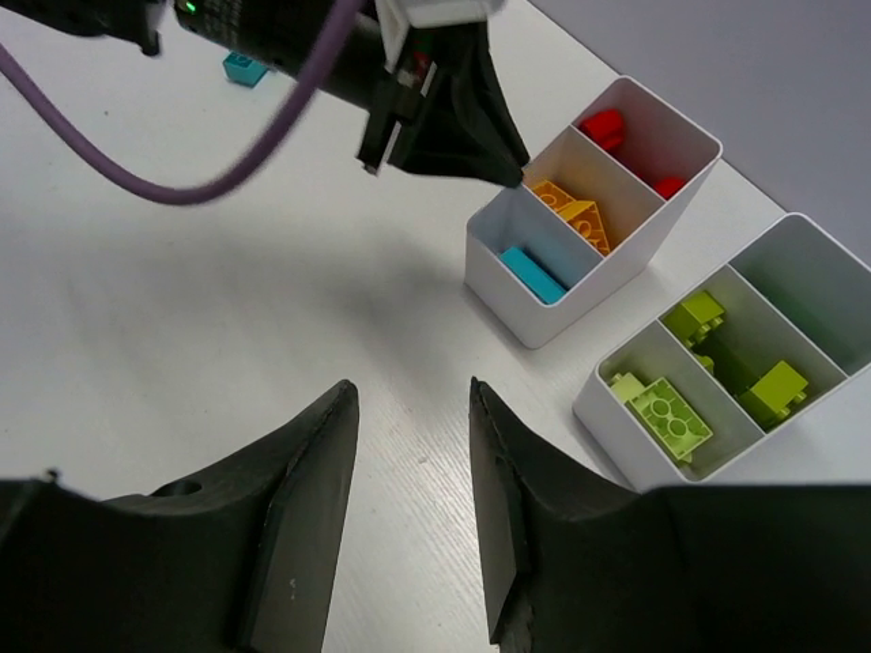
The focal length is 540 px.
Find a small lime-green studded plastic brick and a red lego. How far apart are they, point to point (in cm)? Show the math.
Small lime-green studded plastic brick: pixel (776, 395), depth ≈ 30.8 cm
Red lego: pixel (603, 128), depth ≈ 39.4 cm
Gap in the image plane ≈ 20.2 cm
Depth gap = 39.4 - 30.8 = 8.6 cm
Total distance = √(gap in the image plane² + depth gap²) = √(20.2² + 8.6²) = 22.0 cm
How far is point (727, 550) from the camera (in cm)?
3.2
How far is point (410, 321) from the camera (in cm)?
44.1
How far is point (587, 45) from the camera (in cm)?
60.9
